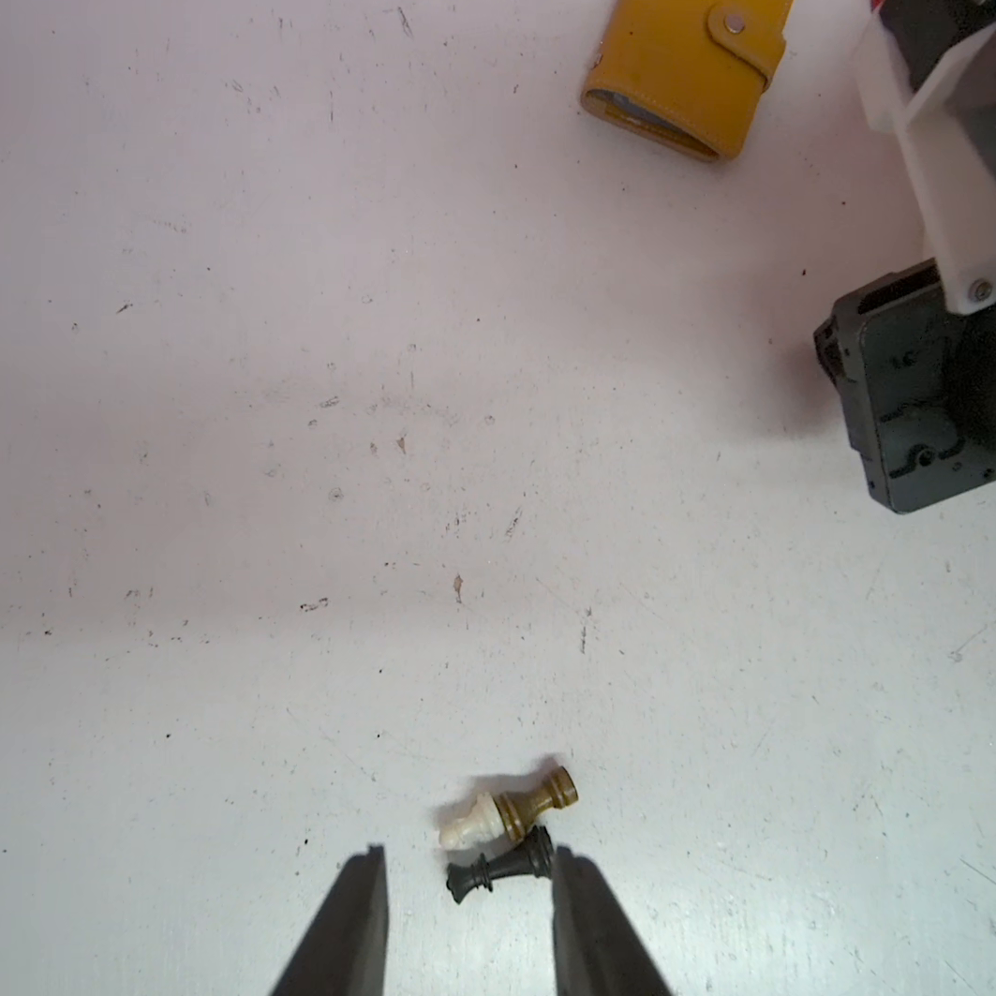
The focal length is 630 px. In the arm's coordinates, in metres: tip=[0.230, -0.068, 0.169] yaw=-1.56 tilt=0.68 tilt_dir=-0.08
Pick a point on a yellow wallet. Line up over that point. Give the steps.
Yellow wallet: pixel (695, 44)
Going straight down, the gripper lands at: (435, 758)
Error right in the picture ≈ 0.118 m
Error up in the picture ≈ 0.299 m
Picture right, in the arm's axes = (cos(yaw), sin(yaw)) = (cos(-1.56), sin(-1.56)) = (0.011, -1.000)
Picture up, in the arm's axes = (-sin(yaw), cos(yaw)) = (1.000, 0.011)
Move = error right · picture right + error up · picture up = 0.118 · (0.011, -1.000) + 0.299 · (1.000, 0.011) = (0.300, -0.115) m
Target = tip + move = (0.230, -0.068) + (0.300, -0.115) = (0.530, -0.183) m
Length of the move = √(0.300² + (-0.115)²) = 0.321 m
Lined up to begin with (within 0.02 m)? 0.321 ≥ 0.02, so no
